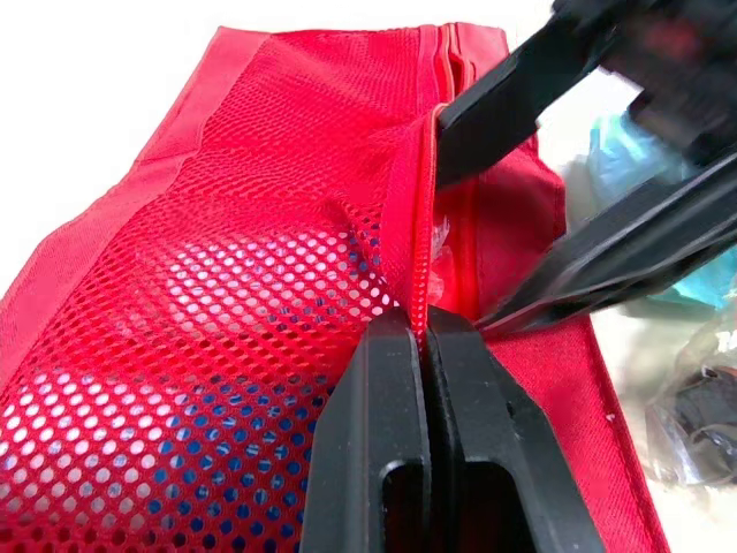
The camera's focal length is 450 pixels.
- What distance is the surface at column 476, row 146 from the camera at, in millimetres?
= 137
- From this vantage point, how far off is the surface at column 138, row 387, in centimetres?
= 9.9
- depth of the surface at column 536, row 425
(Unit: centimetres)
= 6.0
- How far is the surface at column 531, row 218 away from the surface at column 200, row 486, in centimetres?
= 13.5
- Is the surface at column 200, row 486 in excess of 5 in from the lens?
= no
